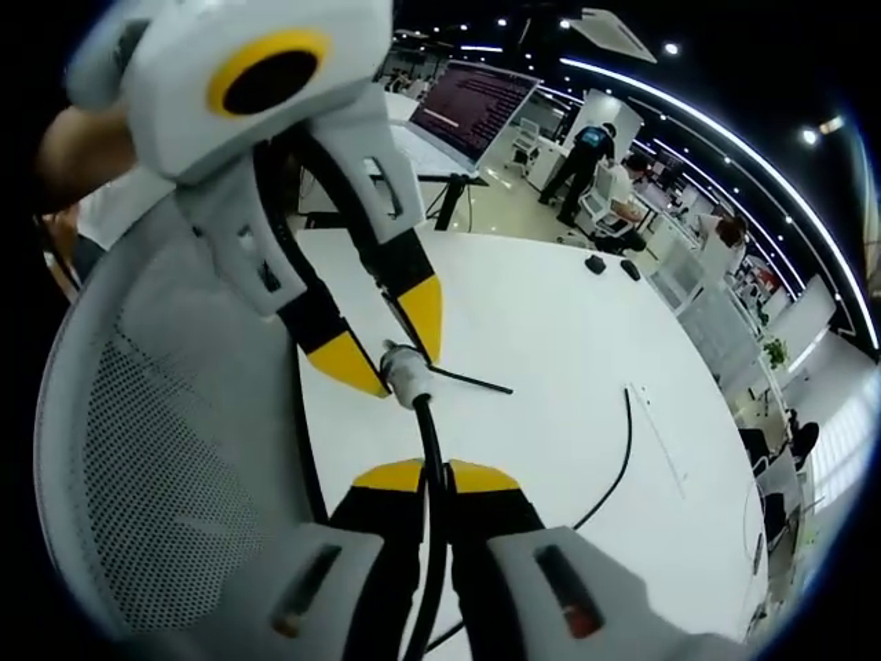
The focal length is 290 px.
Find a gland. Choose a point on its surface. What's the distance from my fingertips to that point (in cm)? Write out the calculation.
Where the fingertips would meet: at (448, 466), depth ≈ 12.5 cm
Gland: at (402, 371), depth ≈ 12.6 cm
Ahead = object depth − fingertip depth = 12.6 − 12.5 = 0.1 cm
Right of the fingertips ≈ -2.0 cm
Down from the fingertips ≈ -4.5 cm
Total distance = √(ahead² + right² + down²) = √(0.1² + (-2.0)² + (-4.5)²) = 4.9 cm
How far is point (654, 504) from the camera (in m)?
0.32
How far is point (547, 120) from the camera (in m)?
4.28
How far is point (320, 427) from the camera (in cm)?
28.3
